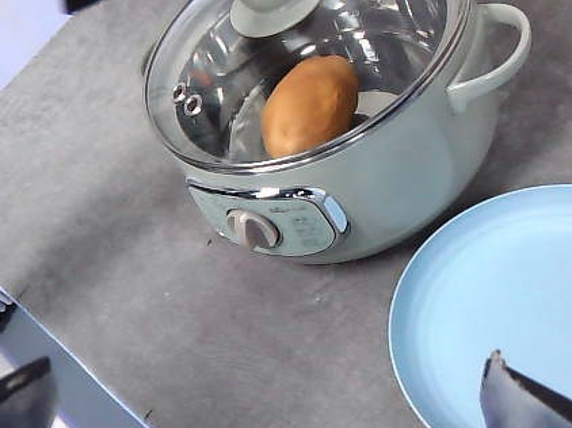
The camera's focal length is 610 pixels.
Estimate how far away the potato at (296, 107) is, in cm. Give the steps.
Real size ≈ 7.7 cm
Edges: (262, 121), (356, 84)
Size in pixels = √((356 − 262)² + (121 − 84)²) = 101 px
Depth = focal length × real size / size in pixels = 610 × 7.7 / 101 = 46.5 cm
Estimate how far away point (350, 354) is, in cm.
44.2
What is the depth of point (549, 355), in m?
0.38
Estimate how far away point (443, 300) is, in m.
0.43
